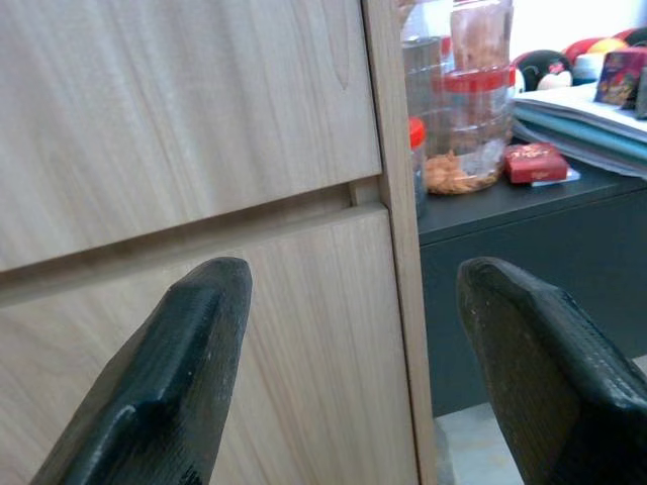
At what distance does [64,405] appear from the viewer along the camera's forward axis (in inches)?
11.12

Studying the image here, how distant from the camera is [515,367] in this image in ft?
0.242

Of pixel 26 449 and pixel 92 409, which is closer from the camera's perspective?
pixel 92 409

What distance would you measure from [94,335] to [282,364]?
0.416 ft

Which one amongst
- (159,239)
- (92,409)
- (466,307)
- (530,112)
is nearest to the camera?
(92,409)

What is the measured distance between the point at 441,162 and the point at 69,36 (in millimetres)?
441

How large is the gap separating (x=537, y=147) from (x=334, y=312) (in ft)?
1.404

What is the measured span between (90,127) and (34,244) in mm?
76

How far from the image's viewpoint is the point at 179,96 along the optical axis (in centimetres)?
20.5

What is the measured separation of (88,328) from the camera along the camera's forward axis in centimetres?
25.7

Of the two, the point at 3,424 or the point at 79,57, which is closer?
the point at 79,57

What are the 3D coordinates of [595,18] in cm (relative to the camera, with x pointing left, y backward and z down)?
(-52.7, -80.0, -43.2)

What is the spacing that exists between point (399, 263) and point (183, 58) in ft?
0.576

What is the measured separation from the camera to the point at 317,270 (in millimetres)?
269

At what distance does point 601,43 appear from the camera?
76.4 cm

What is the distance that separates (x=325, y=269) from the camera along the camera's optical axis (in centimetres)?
26.9

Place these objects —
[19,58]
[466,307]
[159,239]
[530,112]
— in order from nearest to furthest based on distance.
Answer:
[466,307], [19,58], [159,239], [530,112]

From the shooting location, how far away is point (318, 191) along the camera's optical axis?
248 mm

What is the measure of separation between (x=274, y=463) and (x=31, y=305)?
23.1cm

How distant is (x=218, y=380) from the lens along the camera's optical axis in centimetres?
7.4

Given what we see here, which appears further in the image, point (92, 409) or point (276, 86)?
point (276, 86)

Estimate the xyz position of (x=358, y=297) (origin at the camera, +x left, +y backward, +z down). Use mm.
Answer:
(-22, -285, 40)

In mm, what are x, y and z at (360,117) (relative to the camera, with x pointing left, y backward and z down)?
(-19, -226, -67)
